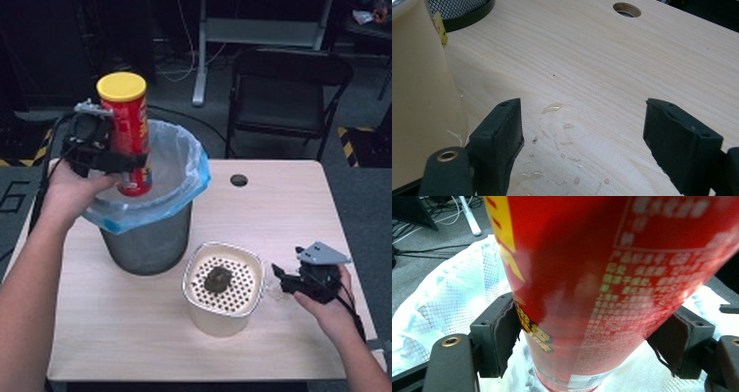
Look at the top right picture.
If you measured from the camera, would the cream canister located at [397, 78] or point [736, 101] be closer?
The cream canister located at [397, 78]
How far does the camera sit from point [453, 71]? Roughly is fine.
0.22 meters
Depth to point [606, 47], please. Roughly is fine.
0.29 meters
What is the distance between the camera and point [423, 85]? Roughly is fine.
0.10 meters
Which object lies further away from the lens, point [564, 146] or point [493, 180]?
Point [564, 146]
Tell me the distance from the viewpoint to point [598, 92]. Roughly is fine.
0.23 meters
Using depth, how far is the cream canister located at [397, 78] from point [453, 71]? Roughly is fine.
0.15 meters
